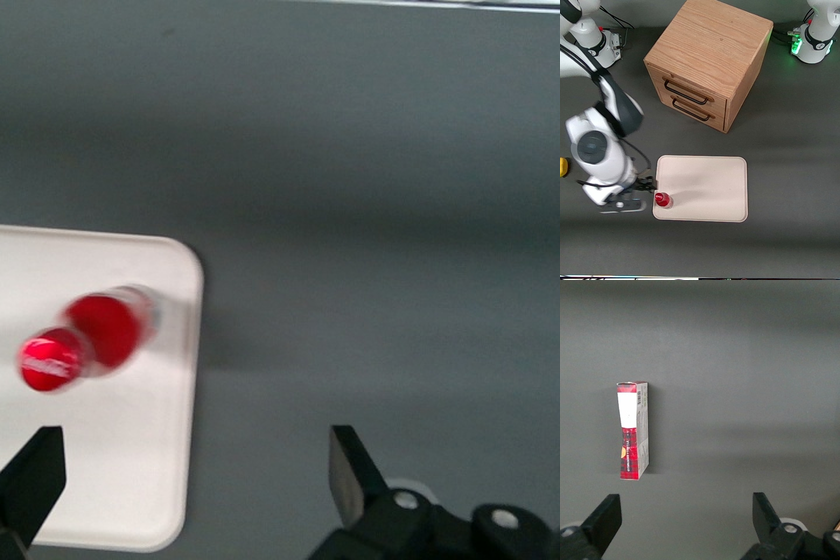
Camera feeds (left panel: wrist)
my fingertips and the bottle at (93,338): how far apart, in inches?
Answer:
Approximately 4.6 in.
